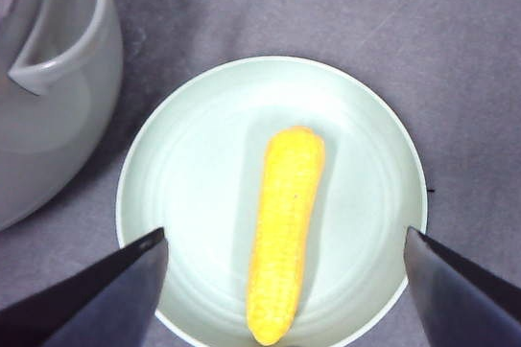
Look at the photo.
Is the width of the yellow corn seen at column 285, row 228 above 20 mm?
yes
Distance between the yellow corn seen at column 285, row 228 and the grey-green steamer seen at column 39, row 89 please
about 151 mm
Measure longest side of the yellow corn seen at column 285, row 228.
about 134 mm
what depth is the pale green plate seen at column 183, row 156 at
about 309 mm
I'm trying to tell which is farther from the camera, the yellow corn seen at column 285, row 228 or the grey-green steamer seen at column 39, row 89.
the yellow corn
